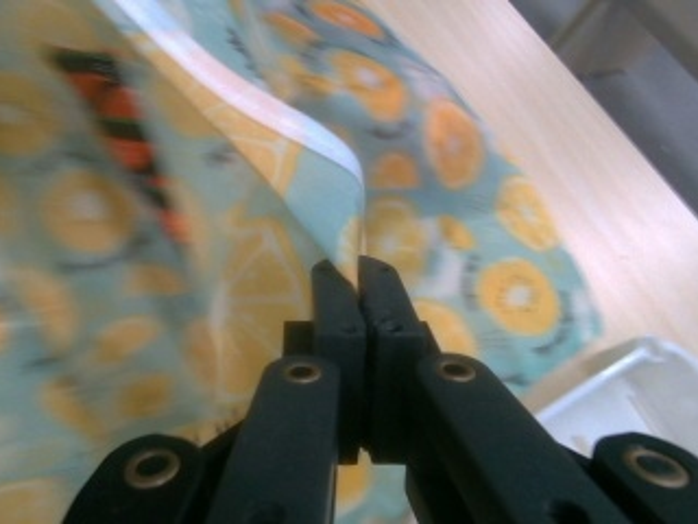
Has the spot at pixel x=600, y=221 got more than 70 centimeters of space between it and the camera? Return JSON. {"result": false}
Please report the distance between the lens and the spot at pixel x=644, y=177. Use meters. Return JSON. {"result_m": 0.420}
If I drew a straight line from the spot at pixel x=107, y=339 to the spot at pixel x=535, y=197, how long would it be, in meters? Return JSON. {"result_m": 0.268}
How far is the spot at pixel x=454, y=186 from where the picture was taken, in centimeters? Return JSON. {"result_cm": 28.3}
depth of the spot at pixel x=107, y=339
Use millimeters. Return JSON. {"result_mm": 173}
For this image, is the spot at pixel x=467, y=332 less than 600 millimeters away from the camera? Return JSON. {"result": true}
